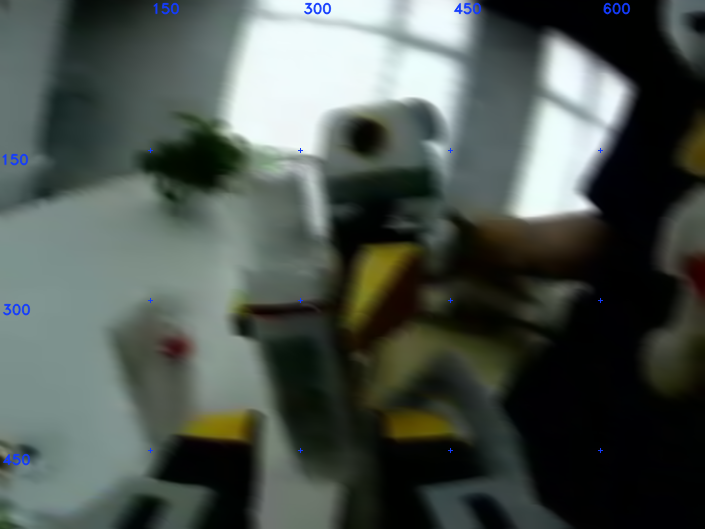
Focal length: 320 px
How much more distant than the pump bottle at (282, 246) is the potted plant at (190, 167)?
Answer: About 2.5 feet.
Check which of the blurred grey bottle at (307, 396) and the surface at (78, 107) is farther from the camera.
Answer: The surface at (78, 107).
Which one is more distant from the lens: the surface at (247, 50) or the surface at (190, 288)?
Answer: The surface at (247, 50).
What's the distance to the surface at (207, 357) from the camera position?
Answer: About 1.4 feet.
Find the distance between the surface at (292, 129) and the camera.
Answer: About 7.5 feet.
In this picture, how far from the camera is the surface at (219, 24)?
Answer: About 6.2 feet.
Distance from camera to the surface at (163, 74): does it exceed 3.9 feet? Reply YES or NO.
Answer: YES.
